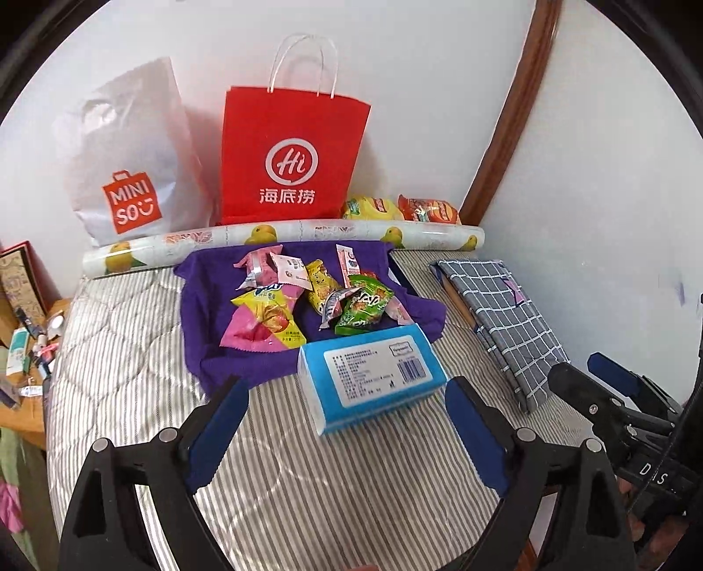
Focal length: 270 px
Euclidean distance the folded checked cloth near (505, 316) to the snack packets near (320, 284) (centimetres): 37
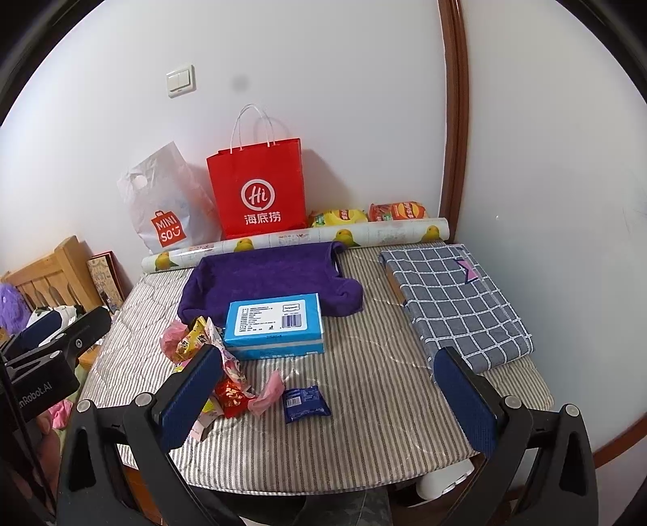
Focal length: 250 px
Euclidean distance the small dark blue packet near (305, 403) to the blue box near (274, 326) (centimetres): 12
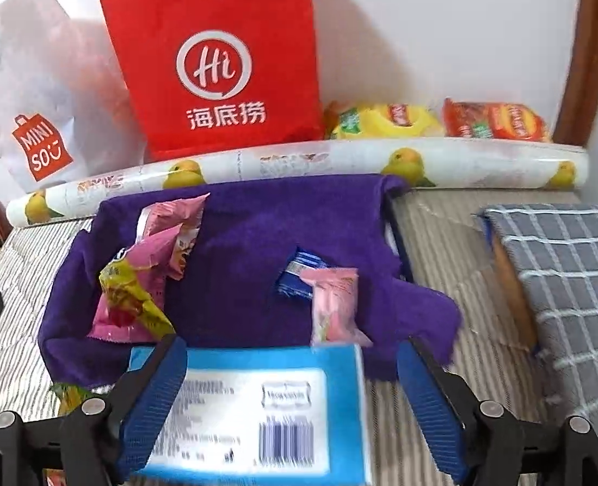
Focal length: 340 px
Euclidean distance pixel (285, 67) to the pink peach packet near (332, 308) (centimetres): 25
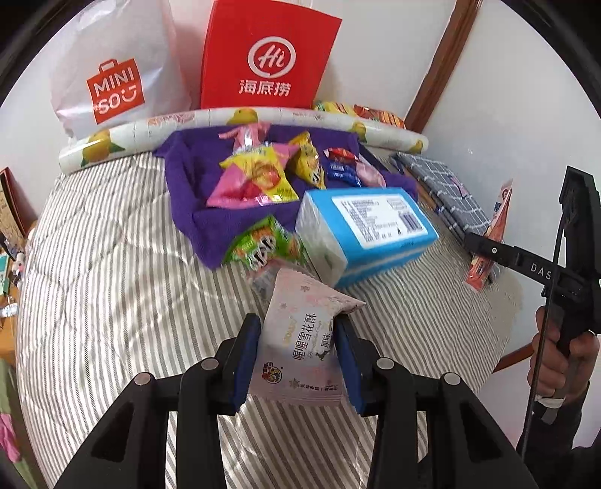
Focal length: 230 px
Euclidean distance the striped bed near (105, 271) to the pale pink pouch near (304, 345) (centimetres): 21
